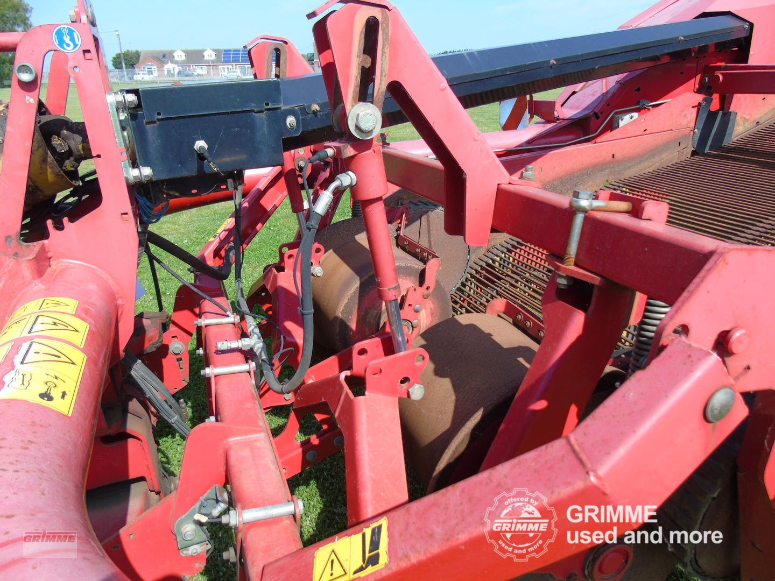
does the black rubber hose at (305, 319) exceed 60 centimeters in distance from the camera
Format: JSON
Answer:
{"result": true}
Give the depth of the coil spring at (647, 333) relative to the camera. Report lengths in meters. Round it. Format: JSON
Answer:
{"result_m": 1.39}
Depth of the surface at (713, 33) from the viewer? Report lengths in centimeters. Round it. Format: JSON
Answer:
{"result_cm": 213}
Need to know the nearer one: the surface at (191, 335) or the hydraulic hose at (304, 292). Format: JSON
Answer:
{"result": "hydraulic hose at (304, 292)"}
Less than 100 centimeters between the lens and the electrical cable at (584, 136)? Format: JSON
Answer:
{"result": false}
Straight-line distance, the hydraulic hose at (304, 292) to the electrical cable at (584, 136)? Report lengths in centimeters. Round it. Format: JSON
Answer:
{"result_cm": 131}
